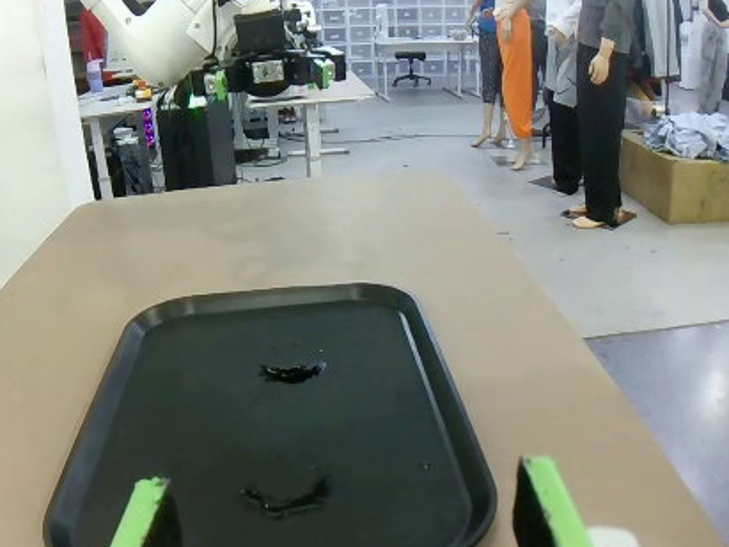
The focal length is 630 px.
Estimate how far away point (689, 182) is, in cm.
294.2
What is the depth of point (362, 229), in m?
0.770
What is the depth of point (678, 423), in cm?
161.2
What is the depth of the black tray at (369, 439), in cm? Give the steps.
Physical span ~ 26.7 cm
Opposite edges: (70, 455), (468, 421)
Apparent span = sqrt((468 - 70)**2 + (455 - 421)**2) = 399 px
Distance = focal length * physical span / apparent span = 630 * 26.7 / 399 = 42.2 cm
